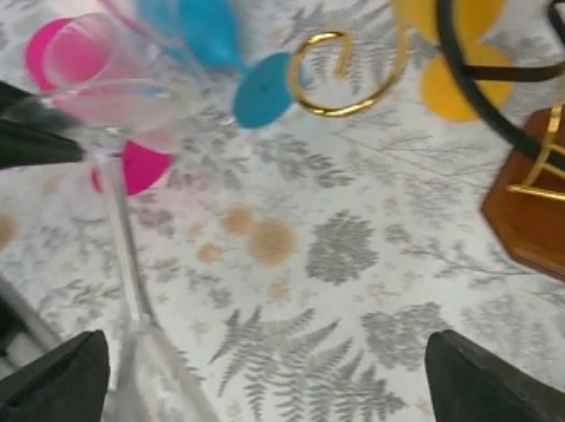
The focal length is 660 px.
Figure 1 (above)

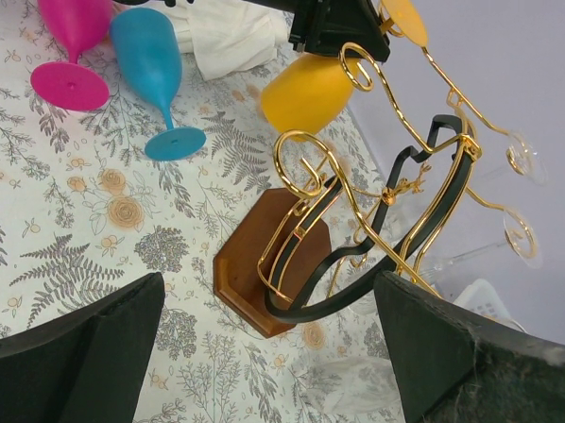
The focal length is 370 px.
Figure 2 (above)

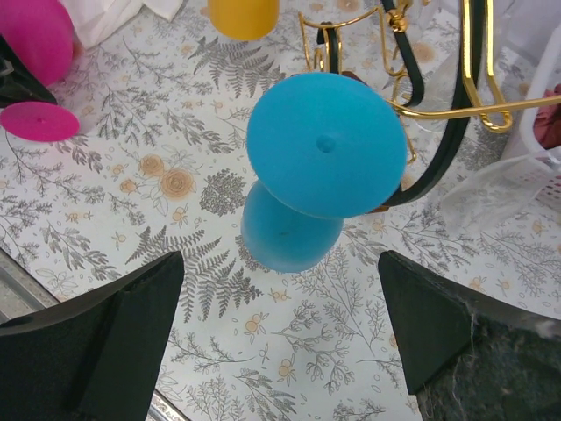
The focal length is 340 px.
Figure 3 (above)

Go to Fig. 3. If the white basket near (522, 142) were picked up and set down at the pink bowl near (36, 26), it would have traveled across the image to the left.
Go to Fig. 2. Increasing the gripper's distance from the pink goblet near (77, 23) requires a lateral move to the right.
